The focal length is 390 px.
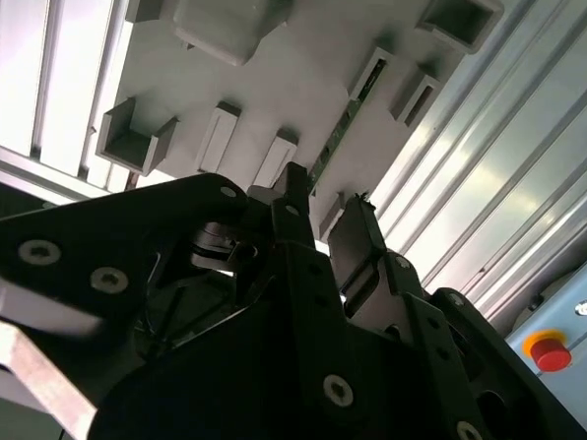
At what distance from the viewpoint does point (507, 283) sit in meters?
0.363

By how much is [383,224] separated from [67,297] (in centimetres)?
30.1

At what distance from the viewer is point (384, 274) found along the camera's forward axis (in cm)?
11.5

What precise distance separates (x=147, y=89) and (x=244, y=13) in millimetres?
178

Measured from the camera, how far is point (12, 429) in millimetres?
1282

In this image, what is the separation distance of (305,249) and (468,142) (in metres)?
0.249

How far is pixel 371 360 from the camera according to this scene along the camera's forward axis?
82 mm

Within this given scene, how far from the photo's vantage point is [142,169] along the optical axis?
0.898 feet

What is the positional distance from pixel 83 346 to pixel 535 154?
1.082ft

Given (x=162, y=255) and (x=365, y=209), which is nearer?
(x=162, y=255)

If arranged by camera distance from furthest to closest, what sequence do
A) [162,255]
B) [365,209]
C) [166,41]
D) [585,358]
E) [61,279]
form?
[585,358] → [166,41] → [365,209] → [162,255] → [61,279]

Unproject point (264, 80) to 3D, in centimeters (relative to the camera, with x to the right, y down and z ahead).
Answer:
(-2.0, -9.8, 27.4)

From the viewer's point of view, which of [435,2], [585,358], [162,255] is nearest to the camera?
[162,255]

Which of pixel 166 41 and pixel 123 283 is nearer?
pixel 123 283

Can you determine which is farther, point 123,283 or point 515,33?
point 515,33

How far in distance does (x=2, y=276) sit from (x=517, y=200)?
347 millimetres

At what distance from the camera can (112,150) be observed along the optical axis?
0.899ft

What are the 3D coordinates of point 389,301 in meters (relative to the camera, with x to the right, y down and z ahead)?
(0.026, 0.022, 0.105)

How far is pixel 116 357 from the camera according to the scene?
6.7 cm

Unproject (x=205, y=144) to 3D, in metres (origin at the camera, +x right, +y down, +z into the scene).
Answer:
(-0.065, -0.056, 0.289)

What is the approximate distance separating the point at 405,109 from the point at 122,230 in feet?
0.728

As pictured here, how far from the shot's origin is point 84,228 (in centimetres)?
7.6

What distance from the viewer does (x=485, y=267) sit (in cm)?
35.6
